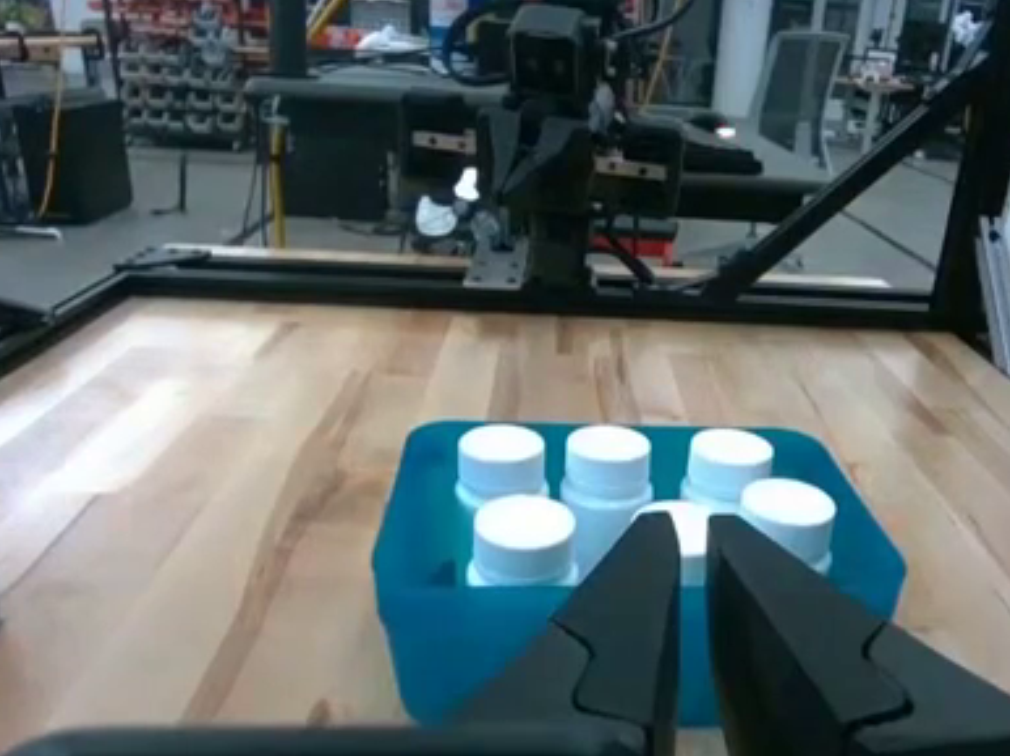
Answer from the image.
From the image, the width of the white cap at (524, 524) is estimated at 33 mm.
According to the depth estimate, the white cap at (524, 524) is 299 mm from the camera.
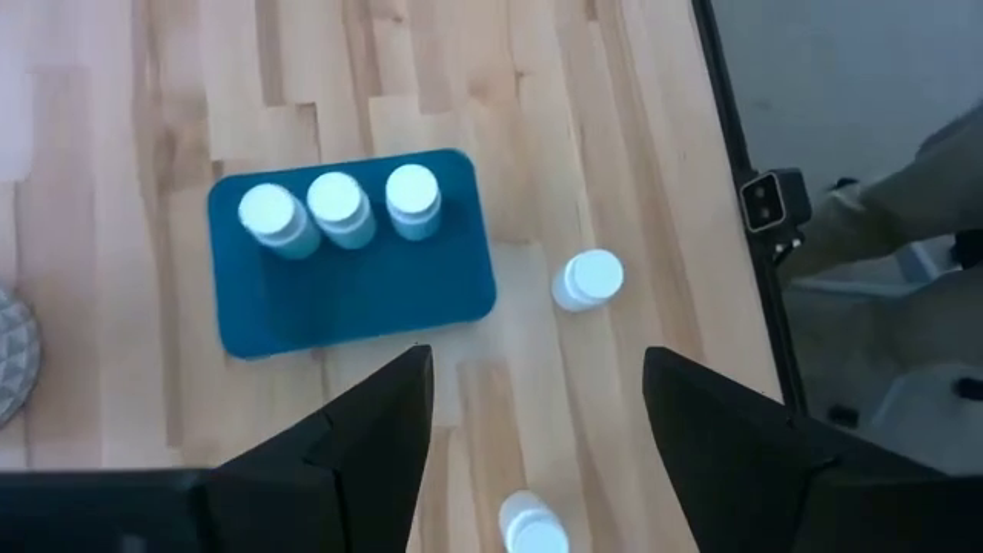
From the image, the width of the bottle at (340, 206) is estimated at 38 mm.
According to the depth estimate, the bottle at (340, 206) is 338 mm from the camera.
